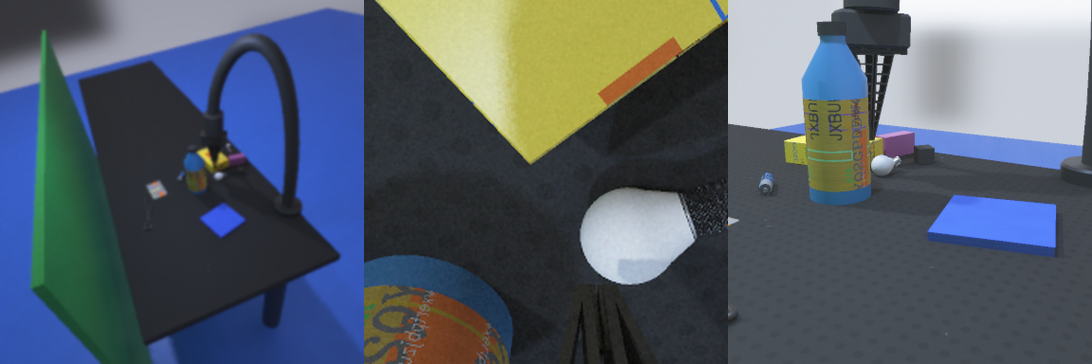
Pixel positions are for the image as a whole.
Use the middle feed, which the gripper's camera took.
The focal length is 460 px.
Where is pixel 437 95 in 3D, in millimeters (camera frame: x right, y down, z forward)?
(-29, -24, 127)

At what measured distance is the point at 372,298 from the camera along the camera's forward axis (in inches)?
5.46

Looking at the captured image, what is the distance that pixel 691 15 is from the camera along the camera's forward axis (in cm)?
8.2

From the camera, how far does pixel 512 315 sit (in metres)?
0.169

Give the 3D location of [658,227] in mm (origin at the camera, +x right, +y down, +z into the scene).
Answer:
(29, 12, 118)

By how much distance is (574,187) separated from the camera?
0.139 metres

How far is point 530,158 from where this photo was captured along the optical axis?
97 millimetres

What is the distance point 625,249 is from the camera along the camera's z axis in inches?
4.63

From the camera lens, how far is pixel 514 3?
3.24 inches

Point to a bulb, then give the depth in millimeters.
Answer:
(652, 228), 118 millimeters

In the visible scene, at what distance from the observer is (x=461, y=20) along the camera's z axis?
0.084 metres
